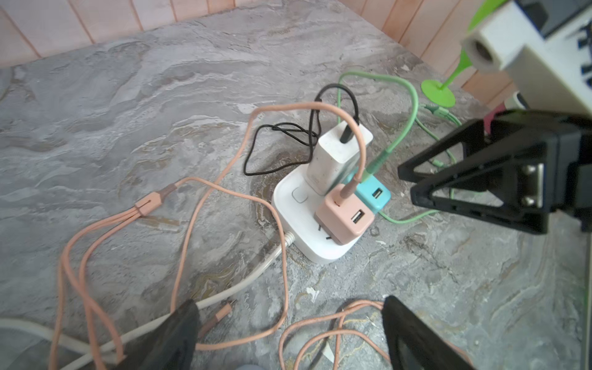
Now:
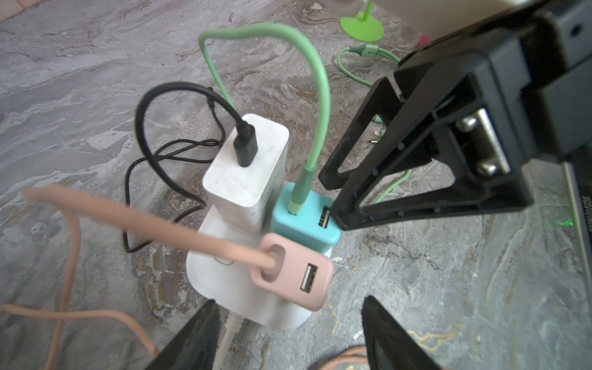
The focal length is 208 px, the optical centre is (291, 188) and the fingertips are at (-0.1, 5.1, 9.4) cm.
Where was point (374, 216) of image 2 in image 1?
[438, 204]
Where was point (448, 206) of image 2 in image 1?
[492, 215]
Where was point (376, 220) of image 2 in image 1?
[438, 206]
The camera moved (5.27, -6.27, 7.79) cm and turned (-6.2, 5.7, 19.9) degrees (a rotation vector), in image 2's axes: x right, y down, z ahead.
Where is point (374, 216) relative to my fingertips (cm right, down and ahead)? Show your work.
Match in image 1: (438, 204)
Lens distortion: small
Corrected for the turn = (438, 204) rotated by (6.2, -5.7, -19.9) degrees = (404, 137)
Shift in y = 137 - 216 = -79 px
Pixels from centre = 137 - 188 = -51 px
Depth = (focal length × move down - pixels from centre × move ahead) / shift = (208 × (-6.27) - (-51) × 7.79) / (-79) = (-1304.16 - (-397.29)) / (-79) = -906.87 / (-79) = 11.5 cm
Right of the camera = (x - centre x) × depth / focal length = (374 - 291) × 11.5 / 208 = 4.6 cm
Down from the camera = (y - centre y) × depth / focal length = (216 - 188) × 11.5 / 208 = 1.5 cm
From the fingertips = (right, down, depth) - fingertips = (4.6, 1.5, 11.5) - (-0.1, 5.1, 9.4) = (4.7, -3.6, 2.1) cm
Would closing now pinch that exact spot? no
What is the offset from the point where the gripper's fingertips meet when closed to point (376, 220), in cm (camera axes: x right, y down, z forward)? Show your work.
Match in image 1: (438, 206)
Lens distortion: small
Corrected for the turn = (438, 206) rotated by (6.2, -5.7, -19.9) degrees = (404, 139)
Shift in y = 139 - 220 = -81 px
Pixels from centre = 139 - 188 = -49 px
Depth = (focal length × move down - pixels from centre × move ahead) / shift = (208 × (-6.27) - (-49) × 7.79) / (-81) = (-1304.16 - (-381.71)) / (-81) = -922.45 / (-81) = 11.4 cm
Right of the camera = (x - centre x) × depth / focal length = (376 - 291) × 11.4 / 208 = 4.7 cm
Down from the camera = (y - centre y) × depth / focal length = (220 - 188) × 11.4 / 208 = 1.8 cm
From the fingertips = (right, down, depth) - fingertips = (4.7, 1.8, 11.4) - (-0.1, 5.1, 9.4) = (4.8, -3.3, 2.0) cm
Would closing now pinch that exact spot? no
